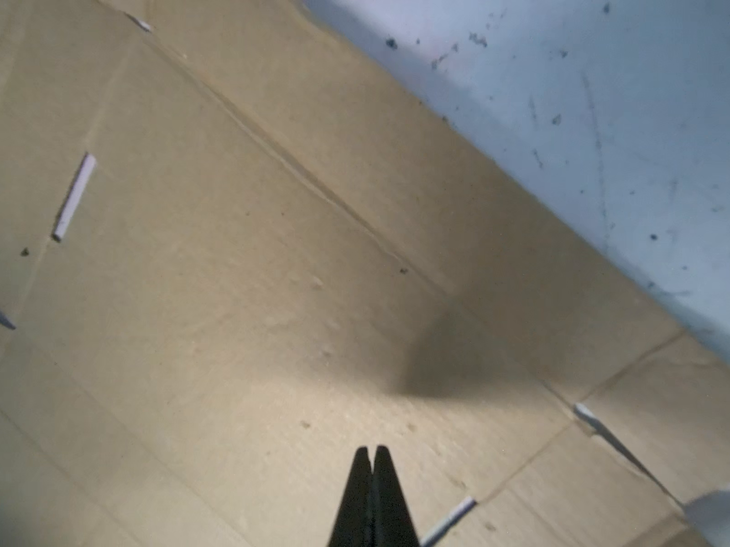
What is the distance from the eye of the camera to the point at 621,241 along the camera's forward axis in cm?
9.7

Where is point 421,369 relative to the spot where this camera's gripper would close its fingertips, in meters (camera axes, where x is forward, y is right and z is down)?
(0.022, 0.021, -0.020)

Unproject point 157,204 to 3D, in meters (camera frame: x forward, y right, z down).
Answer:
(0.126, -0.083, -0.026)

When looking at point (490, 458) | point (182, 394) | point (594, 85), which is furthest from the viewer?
point (182, 394)

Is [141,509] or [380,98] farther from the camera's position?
[141,509]

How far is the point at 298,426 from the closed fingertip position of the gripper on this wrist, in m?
0.046

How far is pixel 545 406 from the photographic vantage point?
4.23 inches

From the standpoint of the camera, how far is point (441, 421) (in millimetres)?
115

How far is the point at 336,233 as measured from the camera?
114 millimetres

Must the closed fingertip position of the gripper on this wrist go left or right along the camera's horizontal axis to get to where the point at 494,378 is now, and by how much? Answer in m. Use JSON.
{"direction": "right", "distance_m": 0.047}

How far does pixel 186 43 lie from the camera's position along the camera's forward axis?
0.115m

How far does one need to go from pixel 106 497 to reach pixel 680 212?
10.47 inches

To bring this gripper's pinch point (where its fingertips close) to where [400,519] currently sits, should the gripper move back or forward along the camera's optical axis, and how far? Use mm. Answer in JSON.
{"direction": "back", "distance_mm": 28}

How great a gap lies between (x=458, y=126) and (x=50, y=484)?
254 millimetres

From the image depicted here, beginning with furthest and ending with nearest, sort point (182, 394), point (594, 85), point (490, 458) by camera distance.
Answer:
point (182, 394) > point (490, 458) > point (594, 85)

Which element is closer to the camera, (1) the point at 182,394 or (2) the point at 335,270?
(2) the point at 335,270

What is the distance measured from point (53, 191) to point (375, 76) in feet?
0.468

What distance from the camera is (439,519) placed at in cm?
12.1

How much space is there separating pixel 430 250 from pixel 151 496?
17.3 cm

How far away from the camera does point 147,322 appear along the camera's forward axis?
135mm

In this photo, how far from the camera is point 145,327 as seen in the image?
13.6 centimetres

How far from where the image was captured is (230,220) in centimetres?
12.1

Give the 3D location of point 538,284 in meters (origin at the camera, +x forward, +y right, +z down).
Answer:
(0.103, 0.059, 0.004)

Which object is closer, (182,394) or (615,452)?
(615,452)

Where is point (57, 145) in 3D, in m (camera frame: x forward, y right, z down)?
(0.131, -0.127, -0.049)

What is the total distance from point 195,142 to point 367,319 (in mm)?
91

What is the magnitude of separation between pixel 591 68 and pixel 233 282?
138 mm
